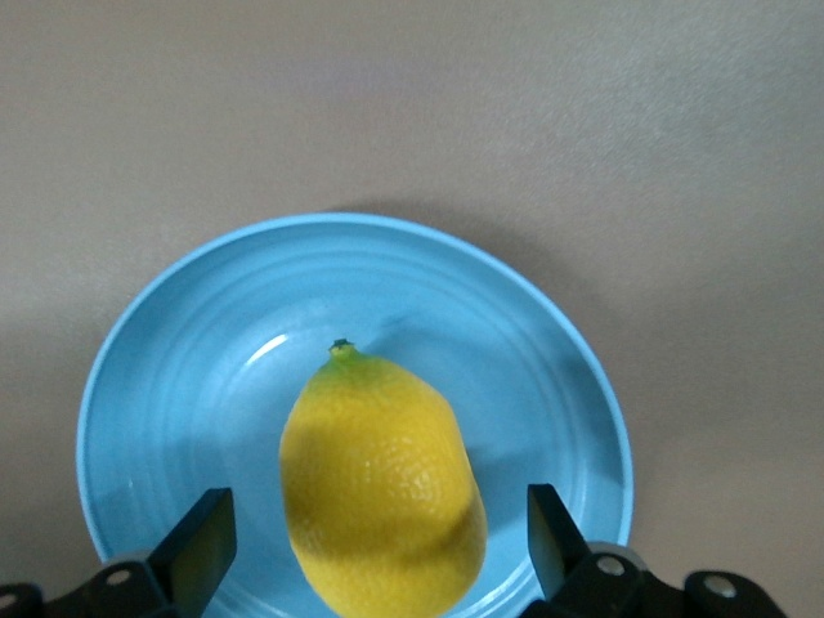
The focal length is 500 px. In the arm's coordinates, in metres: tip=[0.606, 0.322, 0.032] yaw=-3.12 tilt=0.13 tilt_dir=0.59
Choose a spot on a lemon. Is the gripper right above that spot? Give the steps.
Lemon: pixel (380, 482)
Where the gripper would land: (382, 492)
Gap right in the picture ≈ 0.004 m
Gap up in the picture ≈ 0.020 m
Picture right, in the arm's axes = (cos(yaw), sin(yaw)) = (cos(-3.12), sin(-3.12)) = (-1.000, -0.022)
Picture up, in the arm's axes = (-sin(yaw), cos(yaw)) = (0.022, -1.000)
Move = gap right × picture right + gap up × picture up = 0.004 × (-1.000, -0.022) + 0.020 × (0.022, -1.000) = (-0.004, -0.020) m
New position = tip + move = (0.606, 0.322) + (-0.004, -0.020) = (0.602, 0.302) m
Length of the move = √((-0.004)² + (-0.020)²) = 0.02040 m
Lined up (within 0.02 m)? 0.02040 ≥ 0.02, so no
